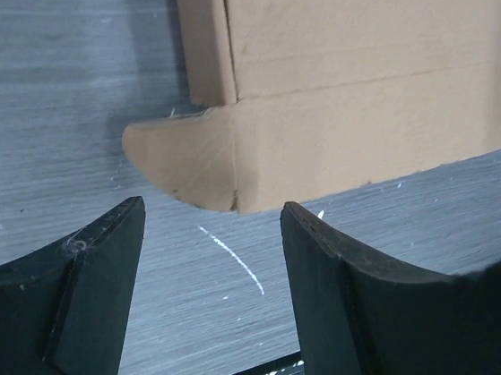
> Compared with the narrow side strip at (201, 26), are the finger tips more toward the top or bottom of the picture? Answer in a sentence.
The finger tips are closer to the bottom edge than the narrow side strip at (201, 26).
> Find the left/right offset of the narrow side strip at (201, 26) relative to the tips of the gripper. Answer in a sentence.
My estimate is 0.2 in left.
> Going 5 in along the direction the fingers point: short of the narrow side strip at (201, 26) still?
no
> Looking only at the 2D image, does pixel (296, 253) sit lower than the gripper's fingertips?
Yes.
